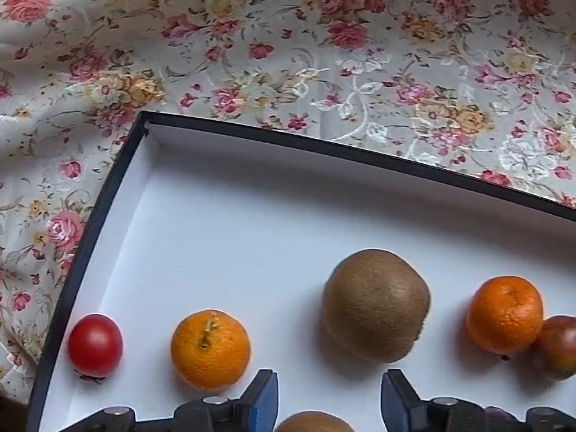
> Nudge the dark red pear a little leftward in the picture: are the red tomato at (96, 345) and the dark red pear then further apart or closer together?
closer together
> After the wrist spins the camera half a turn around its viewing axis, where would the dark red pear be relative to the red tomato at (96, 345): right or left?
left
